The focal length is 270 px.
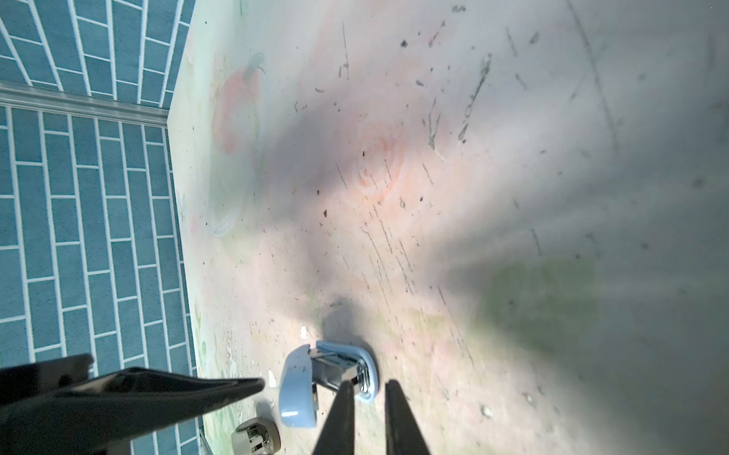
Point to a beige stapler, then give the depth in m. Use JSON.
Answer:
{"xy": [255, 441], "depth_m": 0.266}

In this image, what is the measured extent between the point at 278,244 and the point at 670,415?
0.23 m

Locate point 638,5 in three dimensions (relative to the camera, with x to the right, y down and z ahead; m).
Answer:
(0.069, -0.052, 0.070)

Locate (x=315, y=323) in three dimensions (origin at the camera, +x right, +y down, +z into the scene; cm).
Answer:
(-3.6, 6.7, 20.1)

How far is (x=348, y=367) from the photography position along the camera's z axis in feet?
0.51

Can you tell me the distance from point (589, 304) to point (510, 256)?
0.03 m

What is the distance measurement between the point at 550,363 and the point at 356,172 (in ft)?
0.38

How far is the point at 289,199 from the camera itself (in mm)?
219

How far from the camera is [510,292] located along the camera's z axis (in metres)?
0.10

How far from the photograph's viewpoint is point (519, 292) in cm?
9.4

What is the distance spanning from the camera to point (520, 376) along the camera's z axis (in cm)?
9.5

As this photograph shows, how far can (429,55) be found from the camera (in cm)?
11.6

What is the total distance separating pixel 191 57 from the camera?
431 millimetres

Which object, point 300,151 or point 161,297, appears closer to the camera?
point 300,151

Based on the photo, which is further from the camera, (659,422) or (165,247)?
(165,247)

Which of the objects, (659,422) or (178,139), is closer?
(659,422)

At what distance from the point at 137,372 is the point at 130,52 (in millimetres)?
605

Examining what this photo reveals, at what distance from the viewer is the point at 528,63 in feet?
0.29
